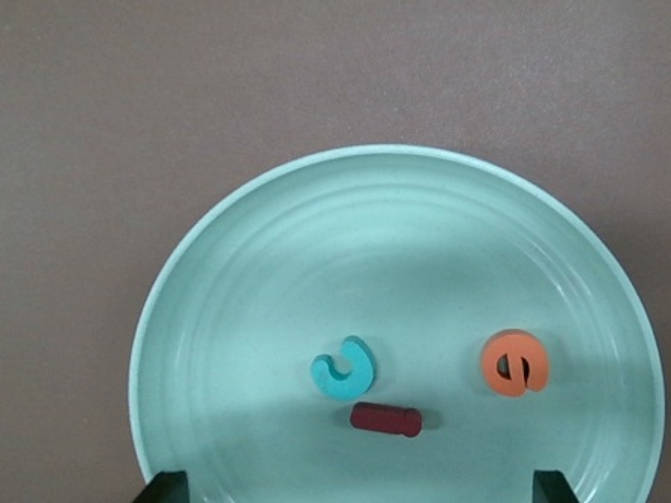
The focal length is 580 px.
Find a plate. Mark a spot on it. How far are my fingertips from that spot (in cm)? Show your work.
Where the fingertips would meet: at (363, 483), depth ≈ 16.4 cm
Plate: at (416, 249), depth ≈ 22.6 cm
Forward = object depth - fingertip depth = 22.6 - 16.4 = 6.2 cm
Right of the fingertips ≈ 1.7 cm
Down from the fingertips ≈ -6.7 cm
Straight-line distance = √(forward² + right² + down²) = √(6.2² + 1.7² + (-6.7)²) = 9.3 cm
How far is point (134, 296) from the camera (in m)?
0.242
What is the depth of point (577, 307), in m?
0.219
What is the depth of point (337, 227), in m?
0.225
